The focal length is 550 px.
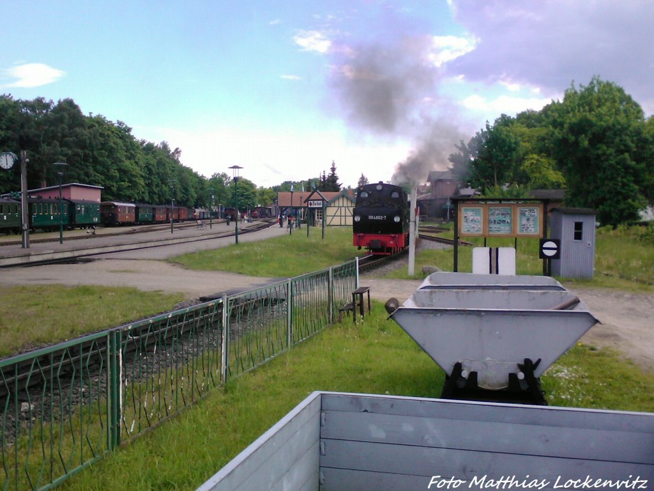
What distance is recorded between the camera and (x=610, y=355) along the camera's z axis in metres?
8.38

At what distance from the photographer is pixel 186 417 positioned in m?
5.55

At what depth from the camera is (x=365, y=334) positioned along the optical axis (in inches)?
375

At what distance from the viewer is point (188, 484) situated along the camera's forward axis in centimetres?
416

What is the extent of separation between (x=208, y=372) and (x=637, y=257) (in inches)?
843

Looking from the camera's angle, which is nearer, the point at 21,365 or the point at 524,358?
the point at 524,358

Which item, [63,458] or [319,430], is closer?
[319,430]

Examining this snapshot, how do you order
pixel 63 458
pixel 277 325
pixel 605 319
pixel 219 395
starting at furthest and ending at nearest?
pixel 605 319
pixel 277 325
pixel 219 395
pixel 63 458

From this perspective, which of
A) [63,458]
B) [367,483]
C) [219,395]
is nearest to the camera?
[367,483]

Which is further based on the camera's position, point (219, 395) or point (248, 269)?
point (248, 269)

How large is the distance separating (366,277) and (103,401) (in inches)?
491

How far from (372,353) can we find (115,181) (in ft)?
217

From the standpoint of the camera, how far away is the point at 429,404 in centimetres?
333

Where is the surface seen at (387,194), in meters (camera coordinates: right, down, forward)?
(2.65, -2.23, 24.23)

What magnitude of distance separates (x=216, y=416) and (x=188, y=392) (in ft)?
3.27

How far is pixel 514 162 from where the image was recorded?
57438 millimetres

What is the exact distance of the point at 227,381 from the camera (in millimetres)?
6738

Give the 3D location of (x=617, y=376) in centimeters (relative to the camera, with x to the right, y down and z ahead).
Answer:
(380, 172, 722)

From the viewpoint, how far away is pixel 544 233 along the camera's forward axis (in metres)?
14.4

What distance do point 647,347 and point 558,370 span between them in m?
2.46

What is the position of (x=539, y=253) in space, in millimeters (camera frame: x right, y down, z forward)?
(5393, 202, 13977)

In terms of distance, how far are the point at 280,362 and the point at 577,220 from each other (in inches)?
475

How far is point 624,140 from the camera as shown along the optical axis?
1350 inches
